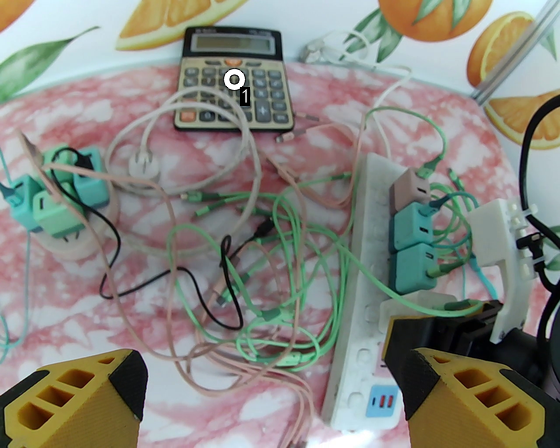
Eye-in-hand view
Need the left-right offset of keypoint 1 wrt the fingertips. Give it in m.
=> left 0.028
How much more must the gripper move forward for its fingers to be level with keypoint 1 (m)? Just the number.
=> 0.331
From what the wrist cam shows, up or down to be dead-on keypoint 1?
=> up
